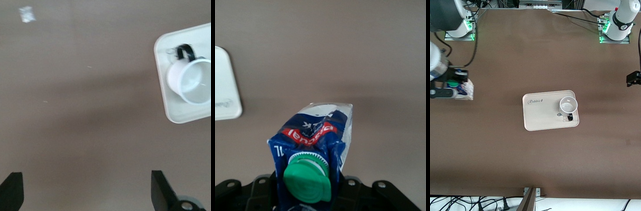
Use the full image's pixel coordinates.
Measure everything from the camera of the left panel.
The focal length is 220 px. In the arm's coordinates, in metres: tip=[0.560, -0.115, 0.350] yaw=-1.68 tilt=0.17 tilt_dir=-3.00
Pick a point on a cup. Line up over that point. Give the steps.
Cup: pixel (196, 80)
Going straight down, the gripper lands at: (90, 82)
Offset right in the image ~ 0.253 m
Offset up in the image ~ -0.002 m
Image right, in the arm's axes = (cos(yaw), sin(yaw)) = (cos(-1.68), sin(-1.68)) = (-0.109, -0.994)
Image up, in the arm's axes = (-sin(yaw), cos(yaw)) = (0.994, -0.109)
Move = offset right * image right + offset up * image up = 0.253 * (-0.109, -0.994) + (-0.002) * (0.994, -0.109) = (-0.030, -0.251) m
New position = tip + move = (0.560, -0.115) + (-0.030, -0.251) = (0.530, -0.366) m
Length of the move = sqrt((-0.030)**2 + (-0.251)**2) = 0.253 m
Lined up before the move (within 0.02 m)? 0.253 >= 0.02, so no
